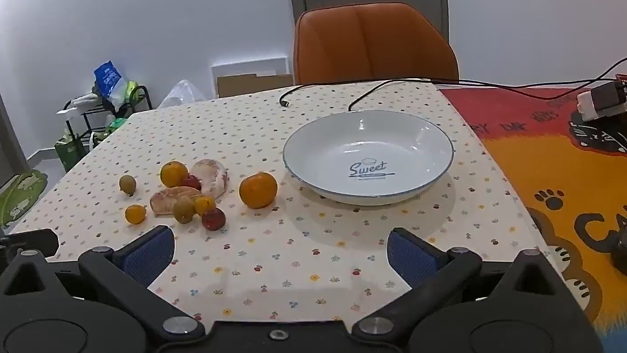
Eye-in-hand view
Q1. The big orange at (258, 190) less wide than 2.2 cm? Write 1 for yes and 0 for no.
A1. 0

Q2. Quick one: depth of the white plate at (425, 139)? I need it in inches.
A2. roughly 16.0 in

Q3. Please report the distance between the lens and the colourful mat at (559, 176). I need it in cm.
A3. roughly 32.2 cm

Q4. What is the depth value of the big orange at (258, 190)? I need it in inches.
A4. roughly 14.3 in

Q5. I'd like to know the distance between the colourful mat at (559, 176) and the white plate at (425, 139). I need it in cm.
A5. roughly 20.2 cm

